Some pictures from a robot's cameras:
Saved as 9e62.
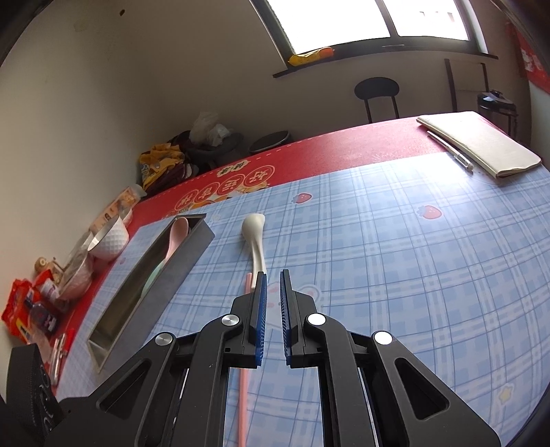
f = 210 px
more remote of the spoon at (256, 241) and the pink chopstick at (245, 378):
The spoon
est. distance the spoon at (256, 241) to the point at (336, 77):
42.7 inches
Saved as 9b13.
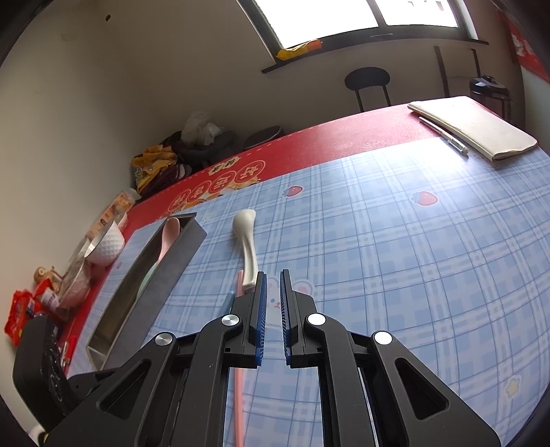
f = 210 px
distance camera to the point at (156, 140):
44.2 inches
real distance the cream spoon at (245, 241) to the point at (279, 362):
5.8 inches
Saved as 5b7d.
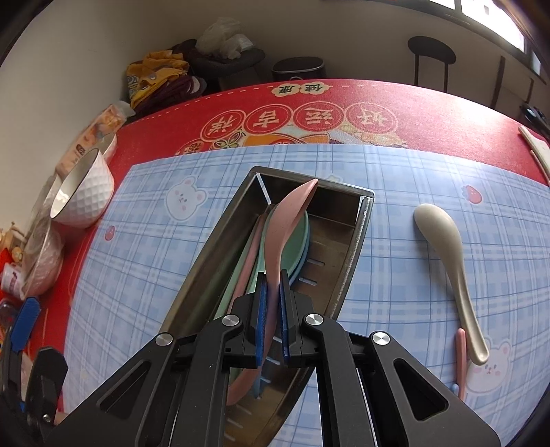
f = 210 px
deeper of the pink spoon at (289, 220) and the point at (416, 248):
The point at (416, 248)
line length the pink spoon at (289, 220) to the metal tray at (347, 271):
1.7 inches
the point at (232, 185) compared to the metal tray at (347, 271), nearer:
The metal tray at (347, 271)
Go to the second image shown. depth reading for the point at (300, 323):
3.1 inches
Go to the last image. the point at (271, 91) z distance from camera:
12.6 inches
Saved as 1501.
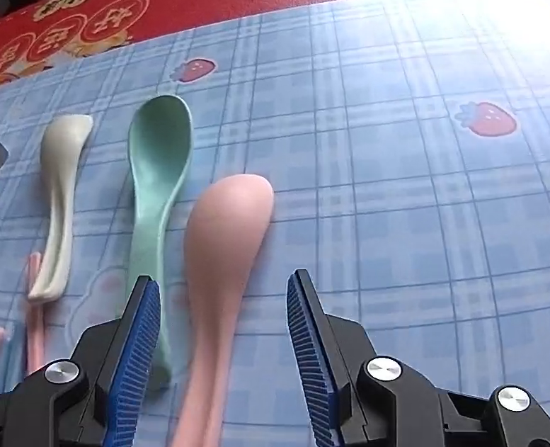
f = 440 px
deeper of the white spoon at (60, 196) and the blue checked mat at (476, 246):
The white spoon
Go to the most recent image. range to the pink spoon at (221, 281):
6.4 inches
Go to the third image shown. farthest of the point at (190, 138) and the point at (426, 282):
The point at (190, 138)
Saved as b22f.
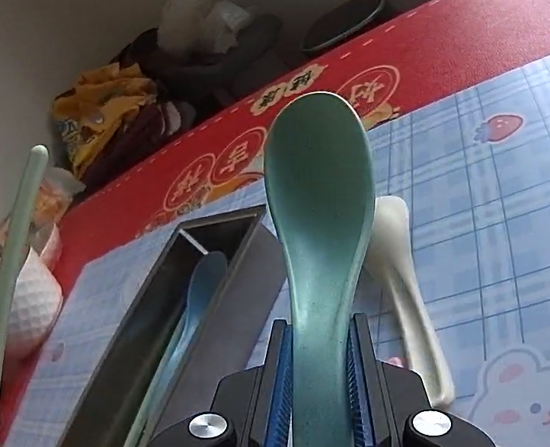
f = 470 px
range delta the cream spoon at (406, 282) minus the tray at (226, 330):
-1.4 inches
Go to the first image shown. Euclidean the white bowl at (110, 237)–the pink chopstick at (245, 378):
20.1 inches
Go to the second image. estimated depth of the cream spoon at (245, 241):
10.0 inches
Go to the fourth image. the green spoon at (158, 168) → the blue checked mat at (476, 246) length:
5.9 inches
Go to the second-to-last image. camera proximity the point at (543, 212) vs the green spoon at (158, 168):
The point at (543, 212)
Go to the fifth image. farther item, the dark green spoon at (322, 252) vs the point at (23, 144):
The point at (23, 144)
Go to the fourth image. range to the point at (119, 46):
12.5 inches
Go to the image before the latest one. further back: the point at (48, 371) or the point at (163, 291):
The point at (163, 291)
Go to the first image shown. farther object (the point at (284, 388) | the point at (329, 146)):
The point at (329, 146)
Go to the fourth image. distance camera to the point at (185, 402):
5.7 inches
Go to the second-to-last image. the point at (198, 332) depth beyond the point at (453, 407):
3.2 inches
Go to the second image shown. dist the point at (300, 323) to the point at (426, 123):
15.7 inches
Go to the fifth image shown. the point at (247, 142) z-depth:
18.7 inches
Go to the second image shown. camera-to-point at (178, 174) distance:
34.8 inches
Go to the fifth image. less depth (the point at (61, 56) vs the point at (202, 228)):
The point at (202, 228)
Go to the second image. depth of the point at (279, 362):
5.6 inches
